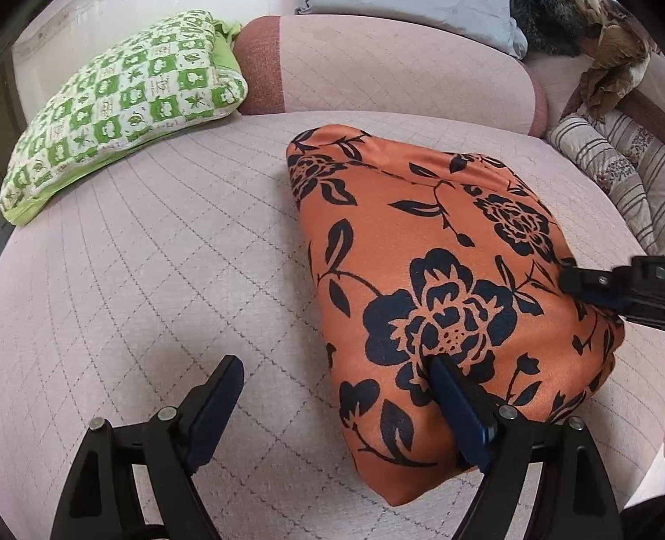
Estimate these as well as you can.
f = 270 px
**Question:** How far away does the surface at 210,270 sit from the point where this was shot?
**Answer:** ~19.0 cm

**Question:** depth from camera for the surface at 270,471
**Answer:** ~10.8 cm

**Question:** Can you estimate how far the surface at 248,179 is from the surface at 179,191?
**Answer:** ~8.1 cm

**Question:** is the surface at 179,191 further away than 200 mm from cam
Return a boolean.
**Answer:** true

